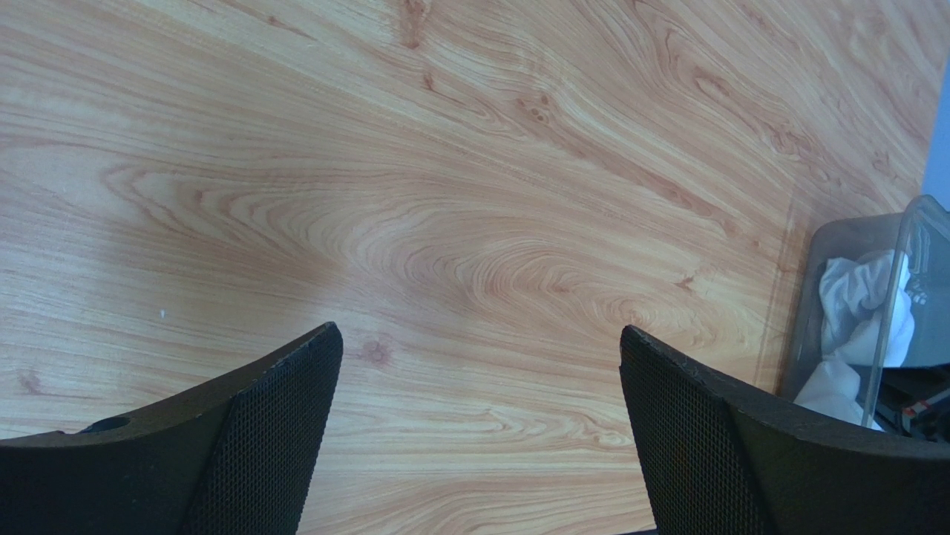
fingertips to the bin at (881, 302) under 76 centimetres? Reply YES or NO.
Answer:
YES.
